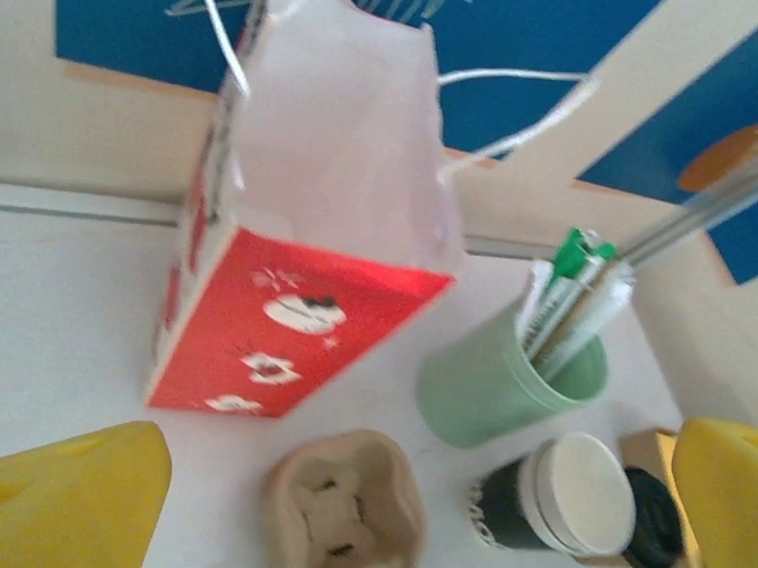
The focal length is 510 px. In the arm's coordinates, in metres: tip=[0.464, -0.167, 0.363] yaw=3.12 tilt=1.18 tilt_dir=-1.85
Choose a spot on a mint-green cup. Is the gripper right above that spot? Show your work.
Mint-green cup: pixel (481, 391)
Spot straight below the gripper: below the image
Gap right in the image ≈ 0.213 m
Gap up in the image ≈ 0.147 m
Image right, in the arm's axes = (cos(yaw), sin(yaw)) = (cos(3.12), sin(3.12)) = (-1.000, 0.022)
Image up, in the arm's axes = (-sin(yaw), cos(yaw)) = (-0.022, -1.000)
Move = gap right × image right + gap up × image up = 0.213 × (-1.000, 0.022) + 0.147 × (-0.022, -1.000) = (-0.216, -0.142) m
New position = tip + move = (0.464, -0.167) + (-0.216, -0.142) = (0.248, -0.309) m
Length of the move = √((-0.216)² + (-0.142)²) = 0.258 m
Lined up (within 0.02 m)? 0.258 ≥ 0.02, so no
